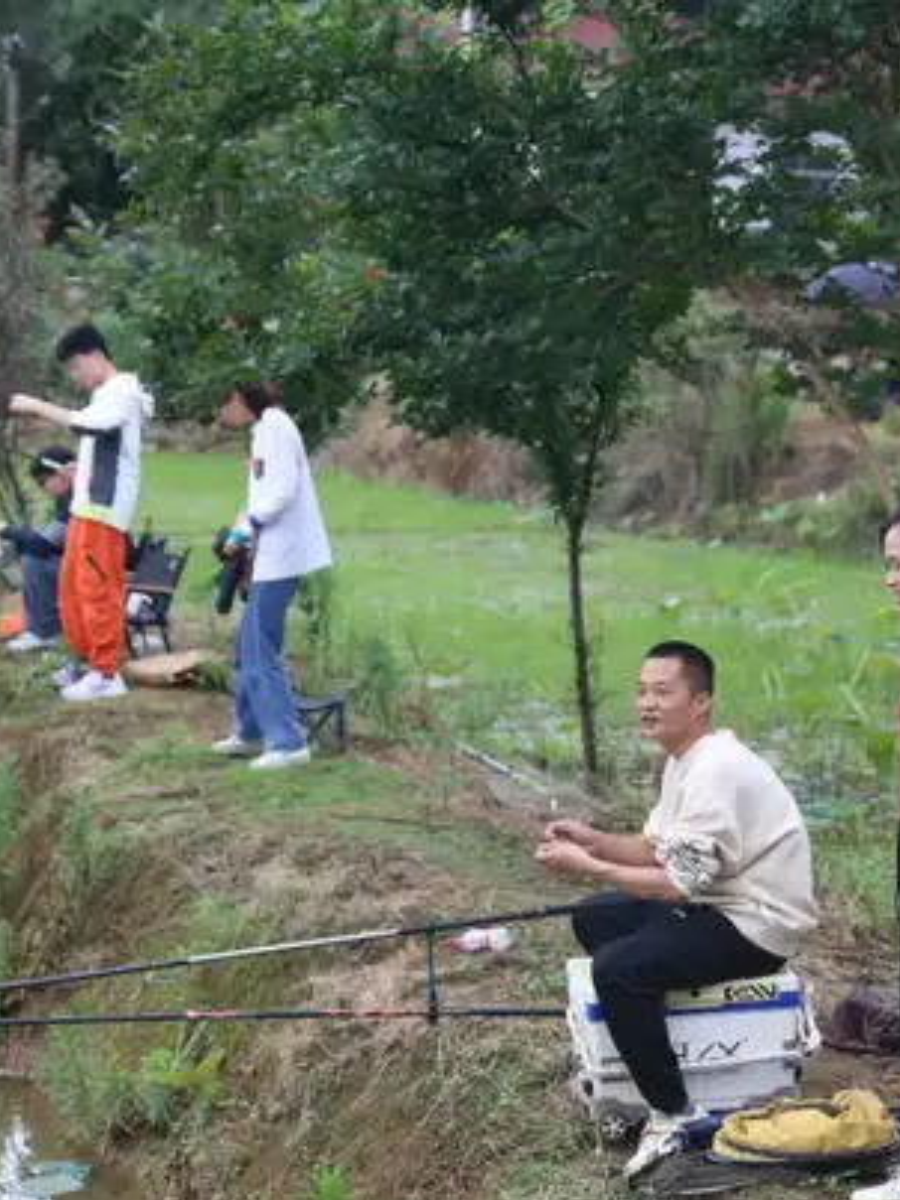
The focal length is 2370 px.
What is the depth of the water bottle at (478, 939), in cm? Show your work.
Opposite edges: (451, 943), (513, 937)
True span: about 17.5 cm
Span in the image = sqrt((513 - 451)^2 + (943 - 937)^2) = 62 px
Distance from the camera = focal length * true span / span in the image = 2370 * 17.5 / 62 = 669.0 cm
